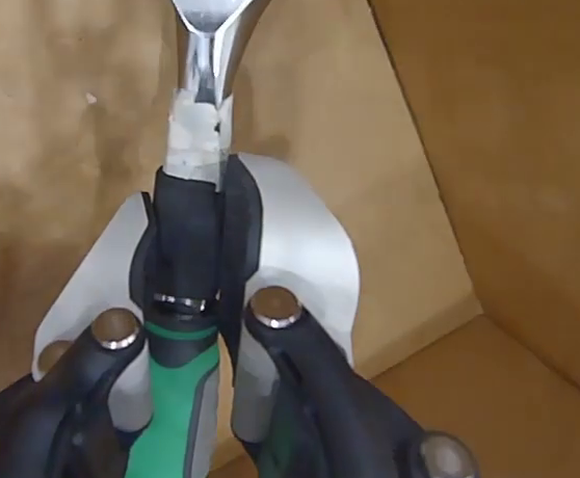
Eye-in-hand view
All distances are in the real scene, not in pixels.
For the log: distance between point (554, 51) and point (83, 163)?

distance from point (554, 51) to point (83, 163) is roughly 14.2 cm

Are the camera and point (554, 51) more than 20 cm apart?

No.

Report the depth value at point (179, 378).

The depth of point (179, 378) is 12.0 cm.

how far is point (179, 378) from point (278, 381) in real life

Measured point to point, point (278, 381) and point (179, 378) are 4.2 cm apart.

